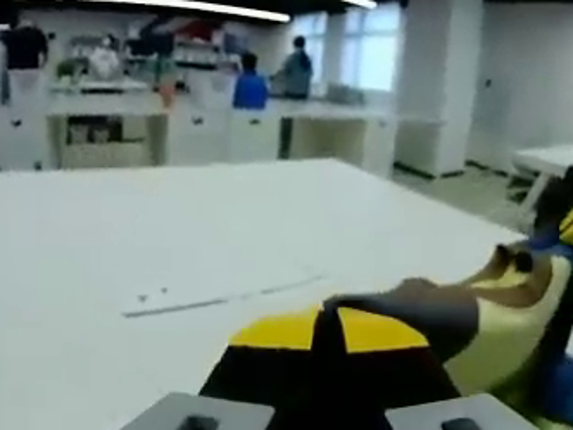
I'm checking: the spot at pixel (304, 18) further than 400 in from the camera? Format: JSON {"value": false}
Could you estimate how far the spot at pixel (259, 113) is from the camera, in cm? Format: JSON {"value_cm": 242.1}
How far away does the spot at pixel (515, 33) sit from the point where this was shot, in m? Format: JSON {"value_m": 3.480}
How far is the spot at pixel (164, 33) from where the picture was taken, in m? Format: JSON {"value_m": 4.946}
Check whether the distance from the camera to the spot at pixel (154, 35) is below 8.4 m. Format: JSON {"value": true}
